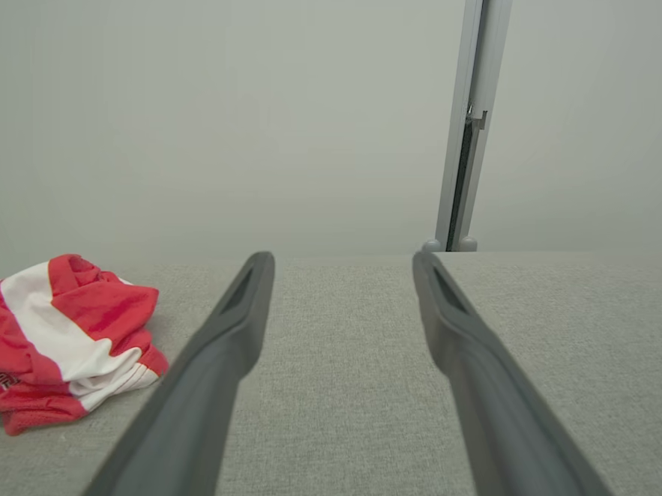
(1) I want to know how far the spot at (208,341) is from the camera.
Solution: Roughly 7.6 cm
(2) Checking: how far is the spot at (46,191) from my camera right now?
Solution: Roughly 74.3 cm
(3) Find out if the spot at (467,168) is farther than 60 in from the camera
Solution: No
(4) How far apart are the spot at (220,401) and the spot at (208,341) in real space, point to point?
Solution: Roughly 1.3 cm
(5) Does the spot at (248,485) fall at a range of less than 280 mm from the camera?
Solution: Yes
